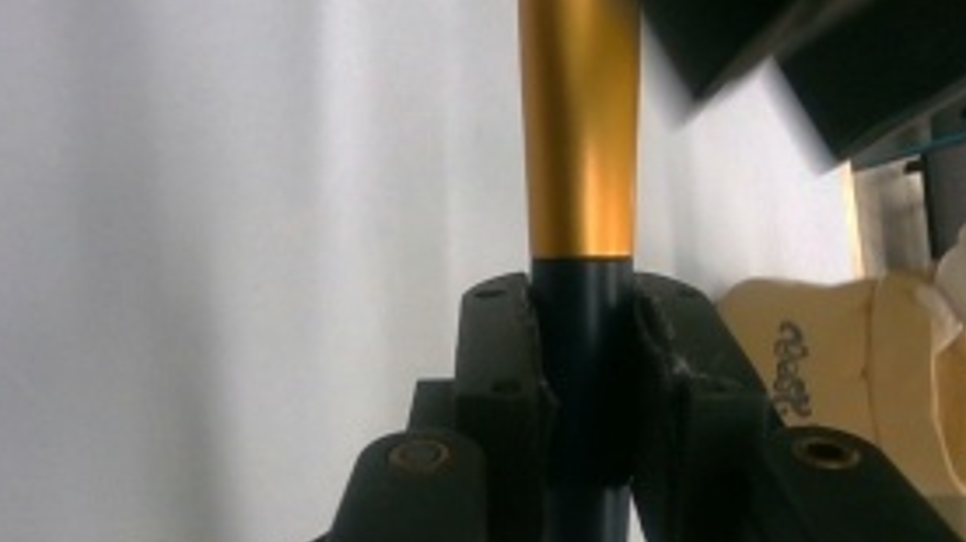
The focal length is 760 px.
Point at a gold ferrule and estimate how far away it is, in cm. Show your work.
Position in the image: (579, 12)
Endpoints: (526, 101), (638, 101)
Apparent size = 638 - 526 = 112 px
Physical size: about 1.2 cm
Distance = focal length * physical size / apparent size = 760 * 1.2 / 112 = 8.1 cm
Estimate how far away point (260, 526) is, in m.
0.14
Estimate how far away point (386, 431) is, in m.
0.16
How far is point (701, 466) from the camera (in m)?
0.08
